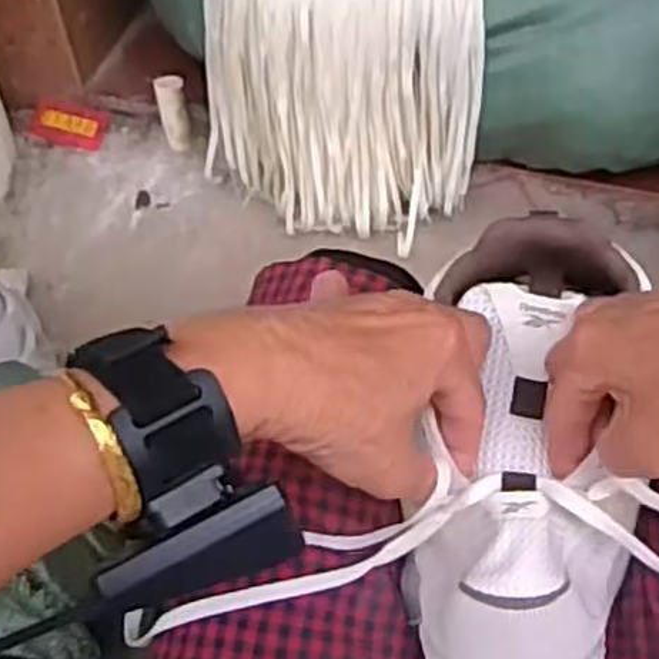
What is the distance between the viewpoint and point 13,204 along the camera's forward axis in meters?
1.167

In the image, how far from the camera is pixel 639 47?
0.938 m

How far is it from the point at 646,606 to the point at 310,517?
16.6 cm

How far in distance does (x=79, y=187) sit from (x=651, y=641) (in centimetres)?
90.4

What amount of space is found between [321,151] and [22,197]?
371mm

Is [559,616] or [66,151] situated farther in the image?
[66,151]

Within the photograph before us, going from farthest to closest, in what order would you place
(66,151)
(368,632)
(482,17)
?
1. (66,151)
2. (482,17)
3. (368,632)

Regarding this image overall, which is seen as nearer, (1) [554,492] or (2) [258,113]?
(1) [554,492]

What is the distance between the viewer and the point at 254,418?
322 mm

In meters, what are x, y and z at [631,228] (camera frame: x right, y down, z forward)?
(0.330, -0.110, 1.046)

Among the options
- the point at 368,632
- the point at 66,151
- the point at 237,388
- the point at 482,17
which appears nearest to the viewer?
the point at 237,388

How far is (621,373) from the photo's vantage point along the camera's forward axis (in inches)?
13.55

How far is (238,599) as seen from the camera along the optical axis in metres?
0.449

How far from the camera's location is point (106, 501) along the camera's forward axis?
30.0 centimetres

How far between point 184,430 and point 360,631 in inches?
7.26

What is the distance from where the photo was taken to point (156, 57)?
1.242 metres

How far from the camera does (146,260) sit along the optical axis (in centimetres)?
110.3

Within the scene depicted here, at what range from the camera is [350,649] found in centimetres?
43.9

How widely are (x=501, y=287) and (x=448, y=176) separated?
0.609m

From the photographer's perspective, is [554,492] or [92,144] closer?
[554,492]

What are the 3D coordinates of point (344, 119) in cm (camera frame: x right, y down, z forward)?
(1.8, -20.2, 98.7)

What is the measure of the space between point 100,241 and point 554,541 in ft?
2.676

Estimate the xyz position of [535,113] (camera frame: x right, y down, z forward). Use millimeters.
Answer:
(209, -215, 990)
